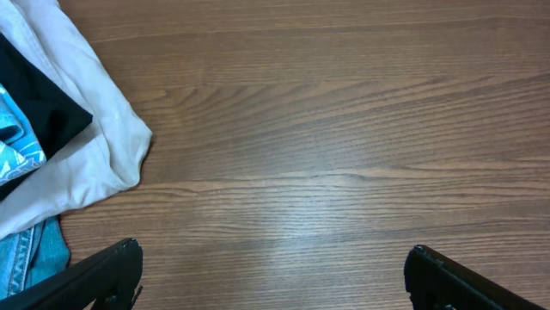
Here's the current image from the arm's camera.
State the lateral offset of the cloth near (x=92, y=169) with respect to the gripper tips. No need to be exact.

Probably 193 mm to the left.

After going 400 mm forward, am I still short of the cloth near (x=92, y=169)?

No.

